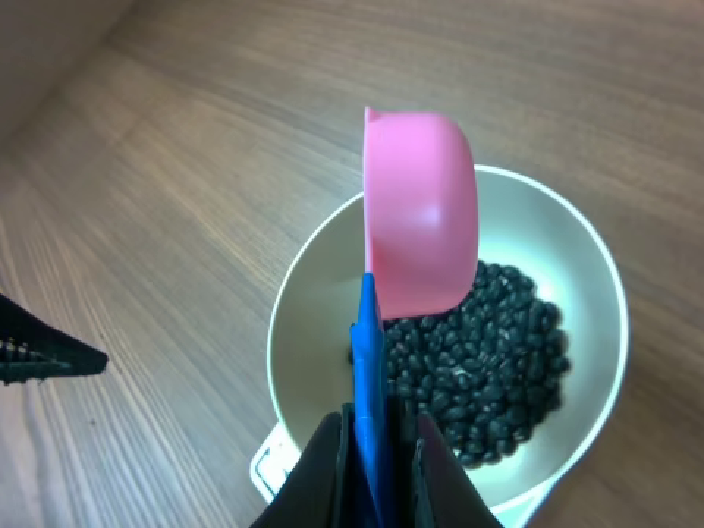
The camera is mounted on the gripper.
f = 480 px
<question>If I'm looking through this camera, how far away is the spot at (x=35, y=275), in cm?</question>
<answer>55.6 cm</answer>
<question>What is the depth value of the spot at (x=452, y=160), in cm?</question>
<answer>13.2 cm</answer>
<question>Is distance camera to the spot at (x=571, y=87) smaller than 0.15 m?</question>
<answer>no</answer>
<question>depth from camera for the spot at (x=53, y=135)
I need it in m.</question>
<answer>0.681 m</answer>
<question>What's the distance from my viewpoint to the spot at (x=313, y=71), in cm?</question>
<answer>49.2 cm</answer>
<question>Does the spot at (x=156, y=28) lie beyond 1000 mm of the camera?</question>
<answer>no</answer>
